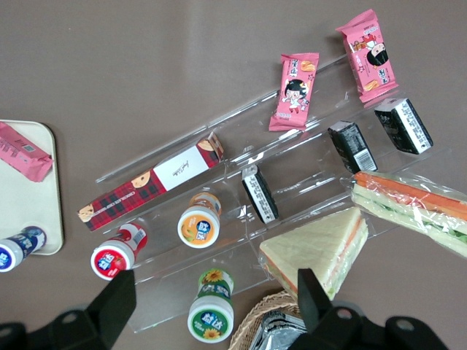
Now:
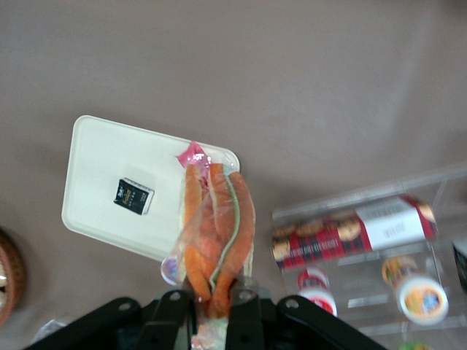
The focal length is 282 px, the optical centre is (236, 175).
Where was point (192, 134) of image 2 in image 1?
out of view
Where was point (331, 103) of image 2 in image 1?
[126, 52]
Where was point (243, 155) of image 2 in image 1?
[55, 124]
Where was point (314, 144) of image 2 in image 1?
[121, 99]
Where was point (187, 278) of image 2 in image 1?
on the gripper
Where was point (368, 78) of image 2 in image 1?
[154, 19]
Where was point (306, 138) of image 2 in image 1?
[111, 95]
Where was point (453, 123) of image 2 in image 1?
[243, 53]
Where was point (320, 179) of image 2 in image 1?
[137, 134]
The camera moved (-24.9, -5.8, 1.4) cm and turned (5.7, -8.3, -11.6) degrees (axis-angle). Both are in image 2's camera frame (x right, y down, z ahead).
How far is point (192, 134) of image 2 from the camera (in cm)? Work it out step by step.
Same point in image 1: out of view, so can't triangulate
Depth ≈ 56.9 cm
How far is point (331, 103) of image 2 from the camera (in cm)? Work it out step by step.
Same point in image 1: (126, 52)
Lens distortion: small
With the camera's turn undone = (126, 52) rotated by (-5.7, 8.3, 11.6) degrees = (196, 74)
Shift in x = 196 - 331 = -135 px
Pixels from centre = 196 - 236 = -40 px
Depth = (focal length · move right - pixels from centre · move ahead) / shift = (282 · (-24.9) - (-40) · 1.4) / (-135) = (-7021.8 - (-56)) / (-135) = -6965.8 / (-135) = 51.6 cm
